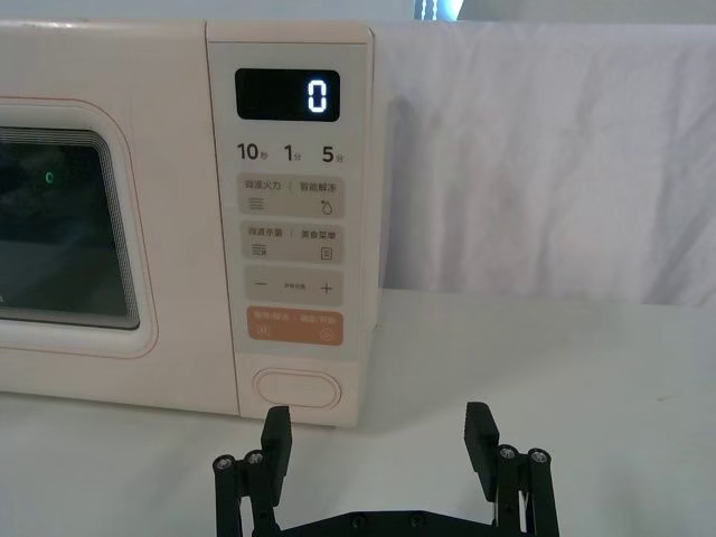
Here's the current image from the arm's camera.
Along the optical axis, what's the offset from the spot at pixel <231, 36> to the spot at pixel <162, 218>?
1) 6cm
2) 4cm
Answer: 2
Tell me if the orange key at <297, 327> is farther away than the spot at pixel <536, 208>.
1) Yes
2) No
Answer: 2
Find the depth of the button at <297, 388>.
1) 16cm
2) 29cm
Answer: 2
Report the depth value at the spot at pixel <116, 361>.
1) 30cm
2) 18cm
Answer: 1
